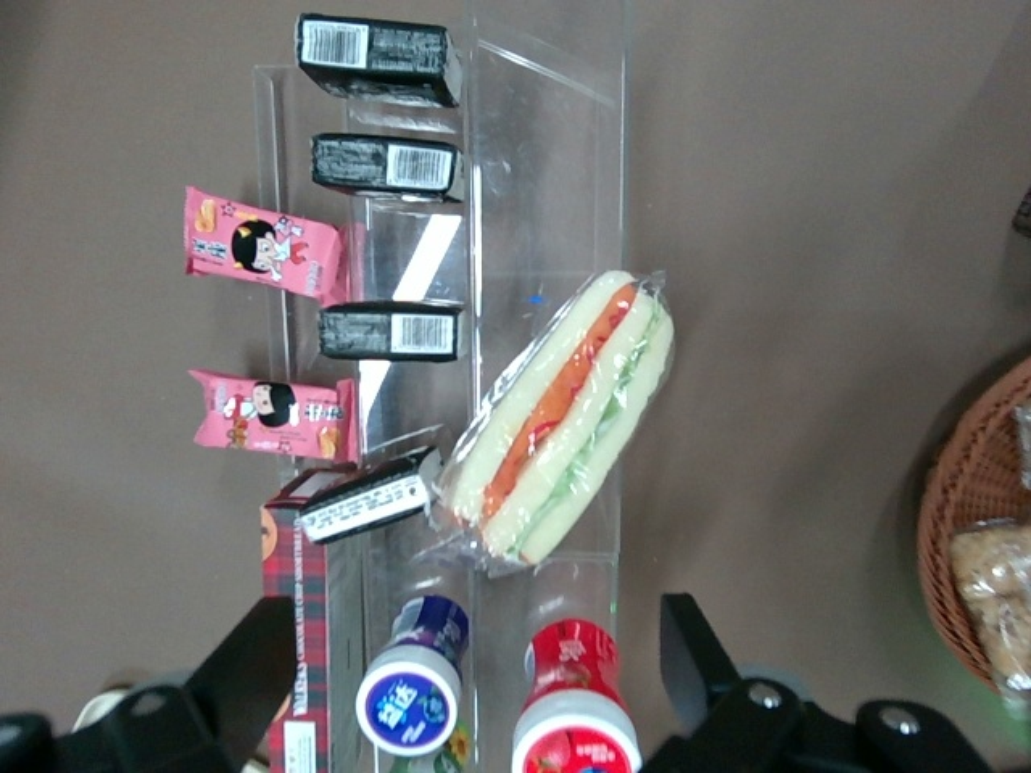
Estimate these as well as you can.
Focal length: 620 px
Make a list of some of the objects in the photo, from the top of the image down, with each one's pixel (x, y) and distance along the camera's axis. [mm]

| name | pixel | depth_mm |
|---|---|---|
| black snack package | [401, 63] | 302 |
| black snack package | [414, 169] | 309 |
| pink snack package | [221, 237] | 397 |
| black snack package | [389, 330] | 324 |
| pink snack package | [302, 421] | 414 |
| wrapped sandwich | [545, 438] | 240 |
| brown wicker basket | [975, 477] | 439 |
| black snack package | [397, 488] | 337 |
| wrapped bread | [989, 559] | 422 |
| red plaid box | [316, 730] | 398 |

